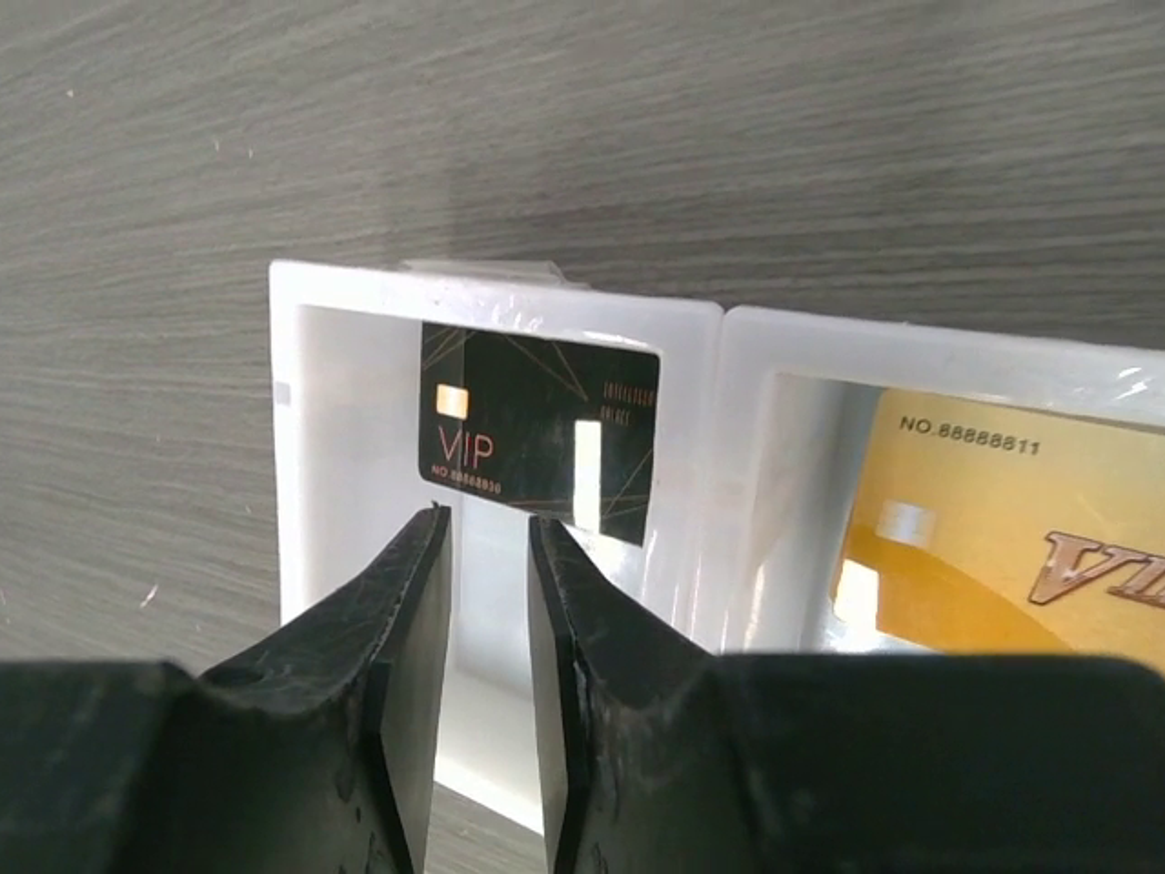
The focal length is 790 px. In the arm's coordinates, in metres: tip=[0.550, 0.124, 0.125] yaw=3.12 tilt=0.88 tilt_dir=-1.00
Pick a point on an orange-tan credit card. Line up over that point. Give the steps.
Orange-tan credit card: pixel (1053, 532)
Going straight down, the gripper lands at: (626, 467)
Gap right in the picture ≈ 0.091 m
Gap up in the picture ≈ 0.000 m
Picture right, in the arm's axes = (cos(yaw), sin(yaw)) = (cos(3.12), sin(3.12)) = (-1.000, 0.022)
Picture up, in the arm's axes = (-sin(yaw), cos(yaw)) = (-0.022, -1.000)
Move = gap right × picture right + gap up × picture up = 0.091 × (-1.000, 0.022) + 0.000 × (-0.022, -1.000) = (-0.091, 0.002) m
Goal = tip + move = (0.550, 0.124) + (-0.091, 0.002) = (0.459, 0.126) m
Distance to move = √((-0.091)² + 0.002²) = 0.091 m
Lined up already (within 0.02 m)? 0.091 ≥ 0.02, so no
